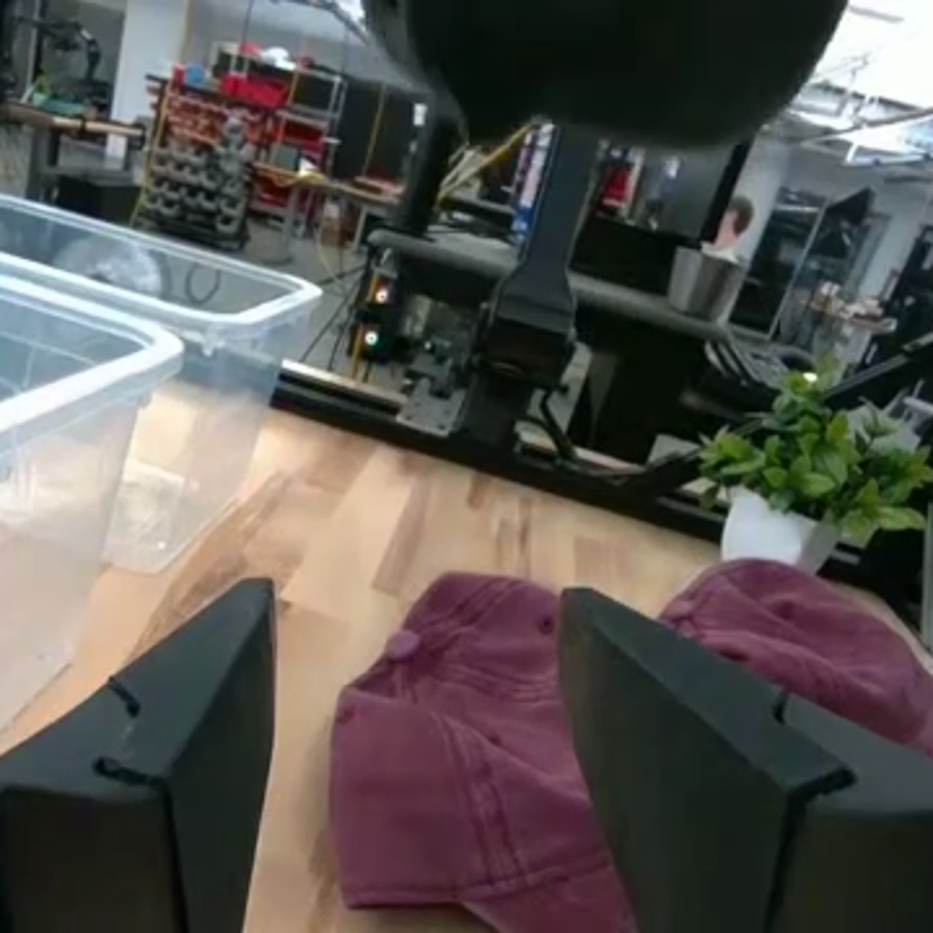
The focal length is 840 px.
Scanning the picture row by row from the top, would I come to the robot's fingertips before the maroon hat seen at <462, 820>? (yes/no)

Yes.

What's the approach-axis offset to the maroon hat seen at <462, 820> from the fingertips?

14.4 centimetres in the pointing direction.

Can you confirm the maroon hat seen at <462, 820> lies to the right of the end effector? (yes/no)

Yes.

